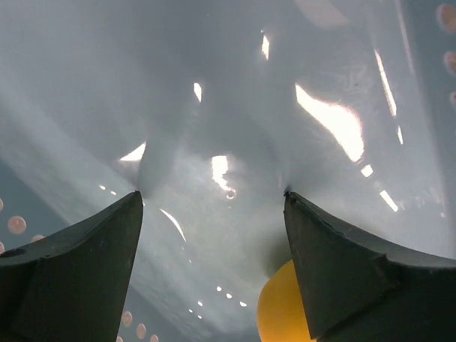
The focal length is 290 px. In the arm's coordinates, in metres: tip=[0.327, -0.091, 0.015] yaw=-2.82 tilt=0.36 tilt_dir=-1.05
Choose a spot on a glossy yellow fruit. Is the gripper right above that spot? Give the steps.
Glossy yellow fruit: at (281, 319)
Going straight down, the gripper lands at: (212, 191)
Error right in the picture ≈ 0.034 m
Error up in the picture ≈ -0.037 m
Picture right, in the arm's axes = (cos(yaw), sin(yaw)) = (cos(-2.82), sin(-2.82)) = (-0.949, -0.316)
Picture up, in the arm's axes = (-sin(yaw), cos(yaw)) = (0.316, -0.949)
Move = error right · picture right + error up · picture up = 0.034 · (-0.949, -0.316) + (-0.037) · (0.316, -0.949) = (-0.044, 0.024) m
Goal = tip + move = (0.327, -0.091) + (-0.044, 0.024) = (0.283, -0.067) m
Distance to move = √((-0.044)² + 0.024²) = 0.050 m
Lined up (within 0.02 m)? 0.050 ≥ 0.02, so no
